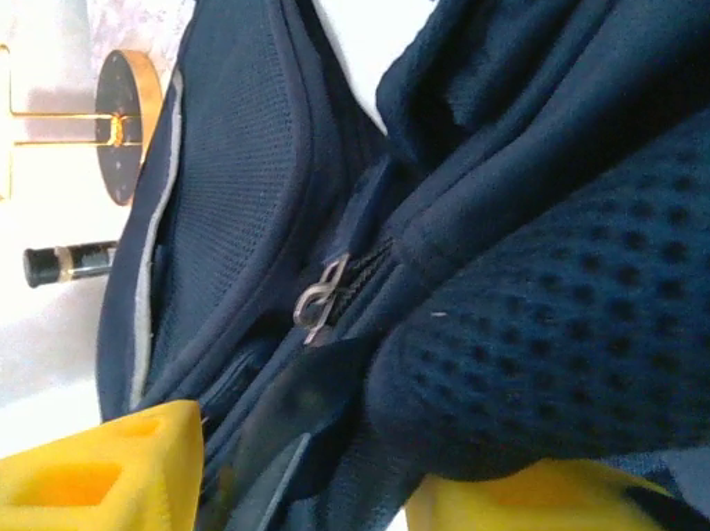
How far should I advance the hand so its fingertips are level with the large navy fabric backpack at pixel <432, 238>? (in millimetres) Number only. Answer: 6
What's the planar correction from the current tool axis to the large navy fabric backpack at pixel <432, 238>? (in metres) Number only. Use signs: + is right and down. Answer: [0.020, -0.034]
